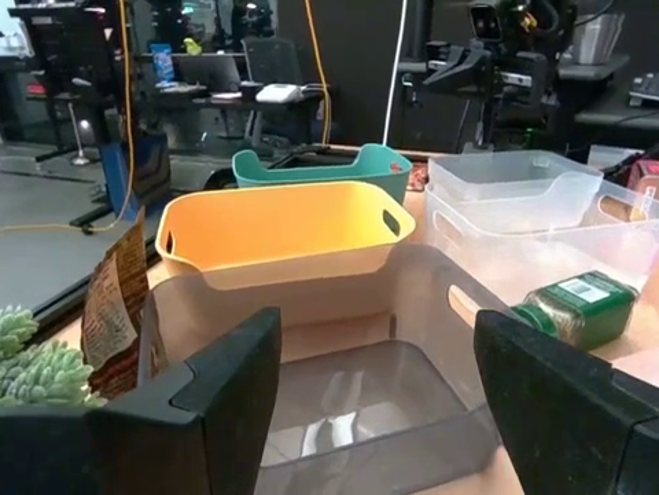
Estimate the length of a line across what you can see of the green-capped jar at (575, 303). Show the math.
True size ≈ 7.6 cm
Edges: (540, 288), (625, 326)
Size in pixels = √((625 − 540)² + (326 − 288)²) = 93 px
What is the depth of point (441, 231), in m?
0.423
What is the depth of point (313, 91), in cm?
240.6
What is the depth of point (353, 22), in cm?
272.8
